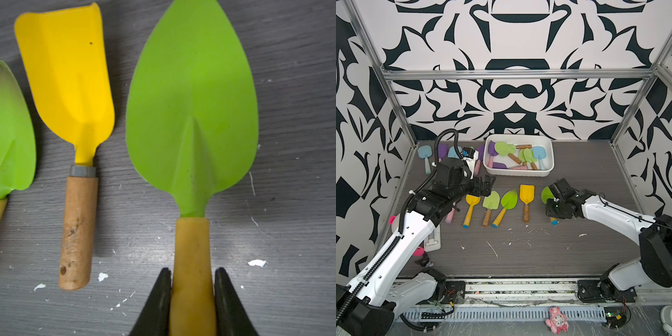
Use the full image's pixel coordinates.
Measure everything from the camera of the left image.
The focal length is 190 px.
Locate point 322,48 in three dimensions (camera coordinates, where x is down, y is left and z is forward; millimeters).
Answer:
(-70, -97, 104)

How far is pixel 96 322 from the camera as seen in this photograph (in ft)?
0.620

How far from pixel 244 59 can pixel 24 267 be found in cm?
26.1

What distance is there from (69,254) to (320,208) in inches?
7.14

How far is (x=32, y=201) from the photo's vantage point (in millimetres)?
197

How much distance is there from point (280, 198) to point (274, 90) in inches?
2.72

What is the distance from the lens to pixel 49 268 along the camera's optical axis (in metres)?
0.201

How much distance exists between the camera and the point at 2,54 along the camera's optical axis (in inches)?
7.43

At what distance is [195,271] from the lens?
0.232 feet

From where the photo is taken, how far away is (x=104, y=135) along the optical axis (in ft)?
0.507

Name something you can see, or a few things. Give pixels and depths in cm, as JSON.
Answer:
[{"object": "green leaf-bladed shovel", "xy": [192, 116], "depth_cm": 9.5}]

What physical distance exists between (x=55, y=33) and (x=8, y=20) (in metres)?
0.071

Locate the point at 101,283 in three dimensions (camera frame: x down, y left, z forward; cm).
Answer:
(9.8, 5.9, 18.1)

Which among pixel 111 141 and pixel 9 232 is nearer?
pixel 111 141

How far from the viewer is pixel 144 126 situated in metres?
0.098

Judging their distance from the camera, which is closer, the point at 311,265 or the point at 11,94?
the point at 311,265

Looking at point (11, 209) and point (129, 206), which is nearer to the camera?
point (129, 206)

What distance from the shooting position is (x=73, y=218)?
0.151m
